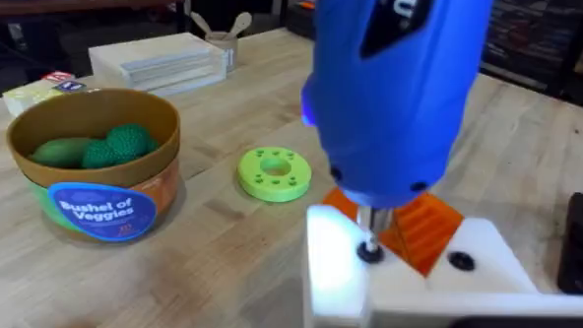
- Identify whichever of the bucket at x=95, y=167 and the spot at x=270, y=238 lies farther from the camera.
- The spot at x=270, y=238 is further.
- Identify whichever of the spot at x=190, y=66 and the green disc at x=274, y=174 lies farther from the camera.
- The spot at x=190, y=66 is further.
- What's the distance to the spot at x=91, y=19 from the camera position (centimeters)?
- That's 305.9 centimeters.
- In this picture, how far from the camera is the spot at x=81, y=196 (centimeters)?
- Maybe 28.3 centimeters.
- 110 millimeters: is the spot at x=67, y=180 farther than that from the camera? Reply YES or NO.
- YES
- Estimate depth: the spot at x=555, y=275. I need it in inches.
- About 15.1 inches.
